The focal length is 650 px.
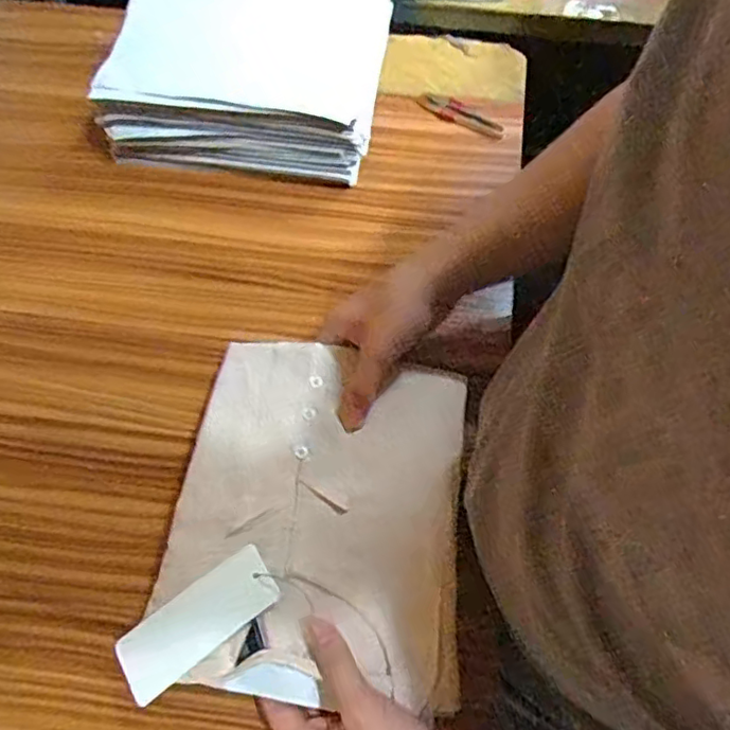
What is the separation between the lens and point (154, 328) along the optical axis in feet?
1.918

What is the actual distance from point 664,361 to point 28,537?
0.480 meters

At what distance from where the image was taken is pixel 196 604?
0.453 meters

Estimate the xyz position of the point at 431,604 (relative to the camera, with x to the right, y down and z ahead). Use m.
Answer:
(0.046, 0.164, 0.447)

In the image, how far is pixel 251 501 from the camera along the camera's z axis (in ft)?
1.571

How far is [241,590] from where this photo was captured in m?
0.450

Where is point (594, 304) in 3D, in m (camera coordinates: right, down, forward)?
(0.106, -0.028, 0.297)

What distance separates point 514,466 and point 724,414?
0.544 feet

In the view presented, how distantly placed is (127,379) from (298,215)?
0.749ft

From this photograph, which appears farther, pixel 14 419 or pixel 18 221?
pixel 18 221

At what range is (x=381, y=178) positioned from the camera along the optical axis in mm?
655

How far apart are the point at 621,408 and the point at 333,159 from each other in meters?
0.436

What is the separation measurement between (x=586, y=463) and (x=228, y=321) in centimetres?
37.9

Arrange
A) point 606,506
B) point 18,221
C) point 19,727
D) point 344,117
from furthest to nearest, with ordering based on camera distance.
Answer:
1. point 344,117
2. point 18,221
3. point 19,727
4. point 606,506

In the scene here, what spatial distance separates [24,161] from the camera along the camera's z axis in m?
0.662

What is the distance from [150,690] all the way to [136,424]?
8.20 inches

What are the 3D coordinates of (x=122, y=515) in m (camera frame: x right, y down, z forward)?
(-0.193, 0.119, 0.515)

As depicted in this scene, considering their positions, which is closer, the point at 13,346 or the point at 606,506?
the point at 606,506

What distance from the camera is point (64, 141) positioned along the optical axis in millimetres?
678

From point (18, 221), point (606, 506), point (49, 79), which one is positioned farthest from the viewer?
point (49, 79)

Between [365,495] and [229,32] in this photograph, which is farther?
[229,32]

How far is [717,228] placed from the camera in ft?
0.721

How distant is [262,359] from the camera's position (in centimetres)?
53.1
